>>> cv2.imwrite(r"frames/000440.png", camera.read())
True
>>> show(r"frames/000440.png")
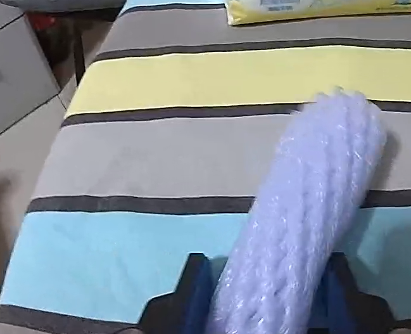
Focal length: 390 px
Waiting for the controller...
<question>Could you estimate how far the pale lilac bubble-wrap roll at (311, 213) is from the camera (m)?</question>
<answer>0.107</answer>
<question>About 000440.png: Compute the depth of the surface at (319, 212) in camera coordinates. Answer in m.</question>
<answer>0.108</answer>
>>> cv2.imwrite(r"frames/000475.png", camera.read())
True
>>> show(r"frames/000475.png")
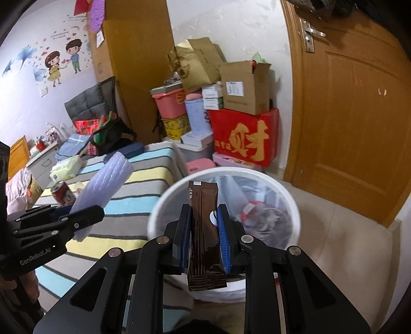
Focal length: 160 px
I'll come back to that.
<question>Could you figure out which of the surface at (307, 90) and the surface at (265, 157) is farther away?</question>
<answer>surface at (265, 157)</answer>
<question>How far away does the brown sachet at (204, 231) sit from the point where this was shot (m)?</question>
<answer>0.107</answer>
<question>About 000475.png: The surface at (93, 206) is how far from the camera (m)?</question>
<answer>0.130</answer>
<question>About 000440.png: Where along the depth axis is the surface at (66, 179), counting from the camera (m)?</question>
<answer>0.168</answer>
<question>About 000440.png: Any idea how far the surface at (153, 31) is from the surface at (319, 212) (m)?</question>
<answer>0.168</answer>
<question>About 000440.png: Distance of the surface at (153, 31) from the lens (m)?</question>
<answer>0.230</answer>
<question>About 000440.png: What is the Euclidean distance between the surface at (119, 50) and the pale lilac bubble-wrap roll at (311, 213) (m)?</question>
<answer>0.166</answer>
